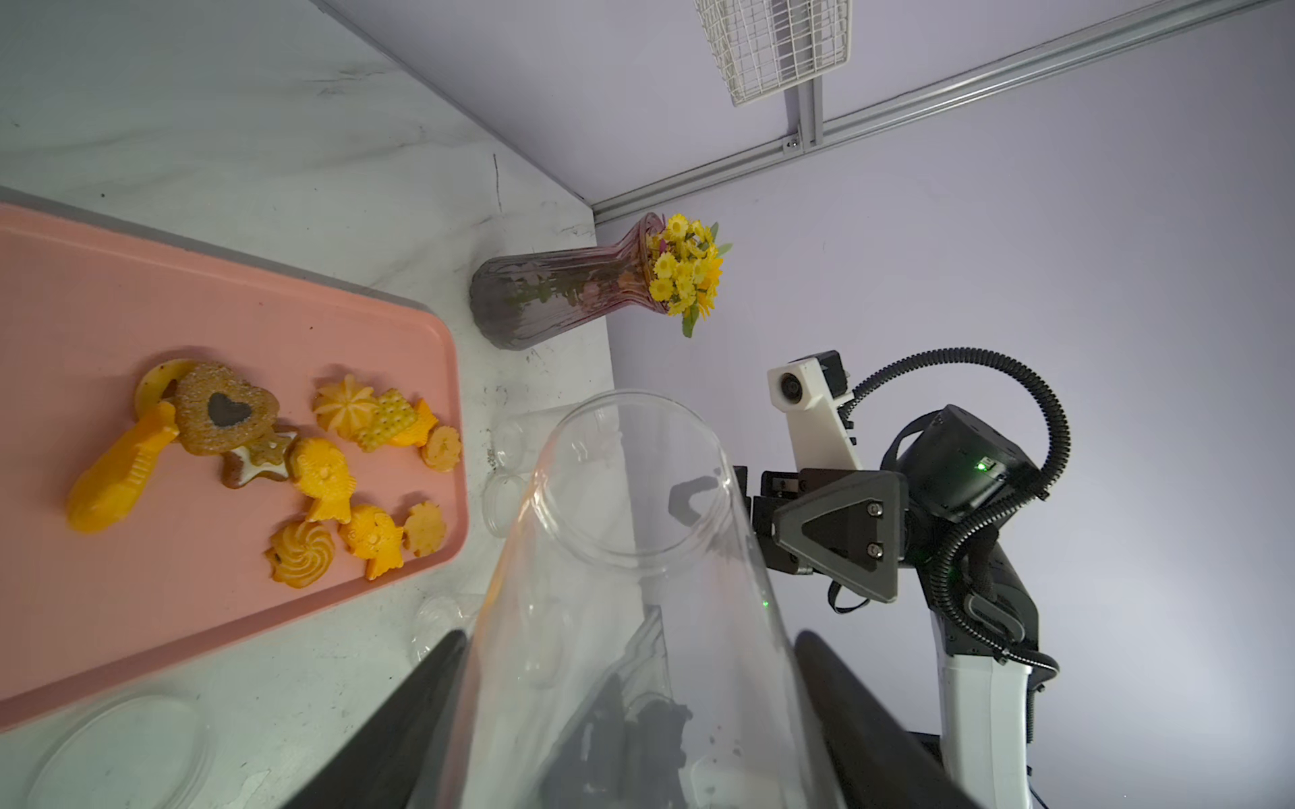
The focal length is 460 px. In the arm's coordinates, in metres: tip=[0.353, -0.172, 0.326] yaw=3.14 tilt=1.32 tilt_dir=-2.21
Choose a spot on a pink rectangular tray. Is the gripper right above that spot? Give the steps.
Pink rectangular tray: pixel (123, 599)
Spot straight below the gripper: (27, 637)
Gap right in the picture: about 0.027 m
Gap up in the picture: about 0.016 m
Picture right, in the arm's axes = (cos(yaw), sin(yaw)) = (cos(3.14), sin(3.14)) = (-1.000, 0.002)
Picture up, in the arm's axes = (-sin(yaw), cos(yaw)) = (-0.002, -1.000)
Move = gap right * picture right + gap up * picture up = 0.027 * (-1.000, 0.002) + 0.016 * (-0.002, -1.000) = (-0.027, -0.016) m
Goal = tip + move = (0.353, -0.172) + (-0.027, -0.016) = (0.326, -0.188) m
Distance to move = sqrt((-0.027)^2 + (-0.016)^2) = 0.031 m
Lined up (within 0.02 m)? 0.031 >= 0.02, so no
